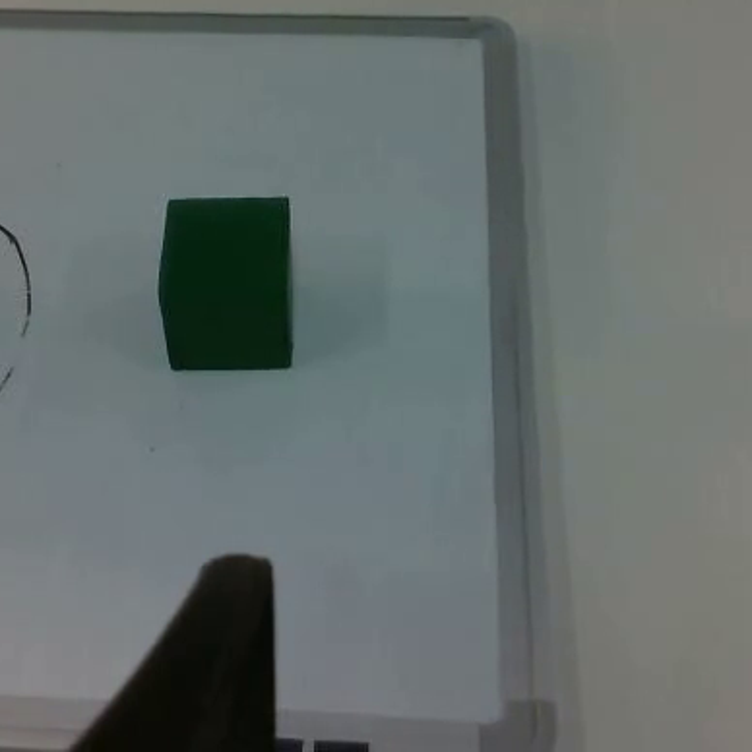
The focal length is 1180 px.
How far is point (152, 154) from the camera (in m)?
0.558
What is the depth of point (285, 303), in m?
0.441
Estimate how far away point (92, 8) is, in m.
0.645
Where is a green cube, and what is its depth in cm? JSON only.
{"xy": [223, 278], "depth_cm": 43.6}
